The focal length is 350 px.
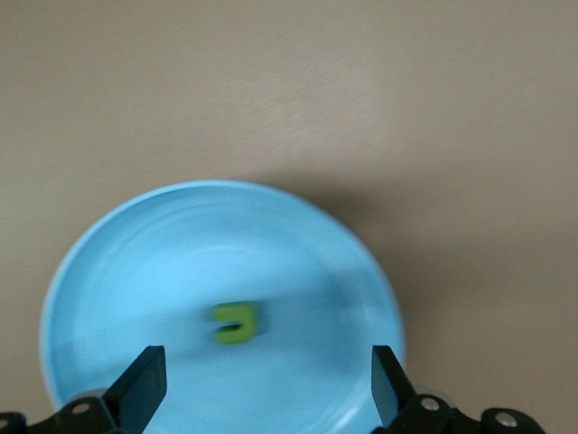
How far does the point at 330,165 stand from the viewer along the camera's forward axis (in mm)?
197

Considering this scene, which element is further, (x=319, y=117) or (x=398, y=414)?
(x=319, y=117)

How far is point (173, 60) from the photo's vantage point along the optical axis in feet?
0.62

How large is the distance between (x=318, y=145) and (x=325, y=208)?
0.118ft

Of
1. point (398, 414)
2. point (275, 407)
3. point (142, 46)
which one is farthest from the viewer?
point (275, 407)

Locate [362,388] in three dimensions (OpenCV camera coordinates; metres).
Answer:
(0.042, 0.099, 0.205)

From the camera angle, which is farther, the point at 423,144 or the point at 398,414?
the point at 423,144

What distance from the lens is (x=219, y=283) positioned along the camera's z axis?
0.667 feet

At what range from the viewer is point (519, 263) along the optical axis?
0.672 ft

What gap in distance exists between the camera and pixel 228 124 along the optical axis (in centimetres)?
19.5

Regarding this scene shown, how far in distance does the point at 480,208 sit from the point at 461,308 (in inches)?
2.42

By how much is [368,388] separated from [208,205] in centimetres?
14.0

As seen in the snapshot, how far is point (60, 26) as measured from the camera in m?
0.19

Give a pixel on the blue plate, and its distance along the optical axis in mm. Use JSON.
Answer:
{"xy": [136, 272], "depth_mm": 201}

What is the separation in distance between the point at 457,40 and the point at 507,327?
169 mm

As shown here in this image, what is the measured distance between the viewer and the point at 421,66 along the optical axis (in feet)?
0.61

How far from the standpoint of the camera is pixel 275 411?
0.21 m

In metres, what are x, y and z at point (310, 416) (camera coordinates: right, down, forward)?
(0.011, 0.120, 0.213)
